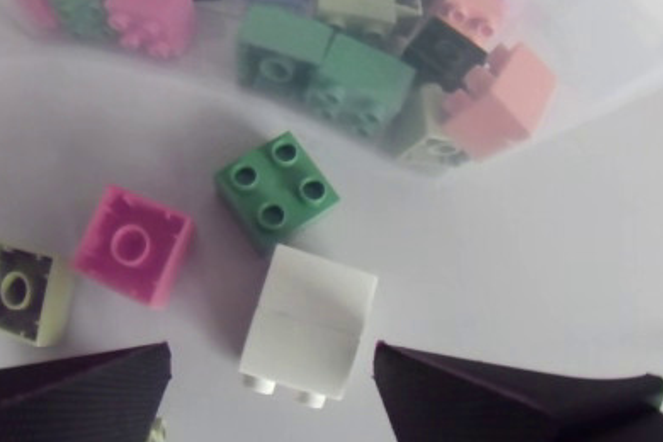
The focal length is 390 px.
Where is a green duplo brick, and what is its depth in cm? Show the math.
Position in the image: (276, 189)
Endpoints: (236, 216), (313, 163)
Span in pixels = sqrt((313 - 236)^2 + (216 - 163)^2) = 93 px
True span: about 3.2 cm
Depth = focal length * true span / span in pixels = 390 * 3.2 / 93 = 13.4 cm
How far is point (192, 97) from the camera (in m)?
0.151
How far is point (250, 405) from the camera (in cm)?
13.1
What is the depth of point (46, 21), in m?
0.134
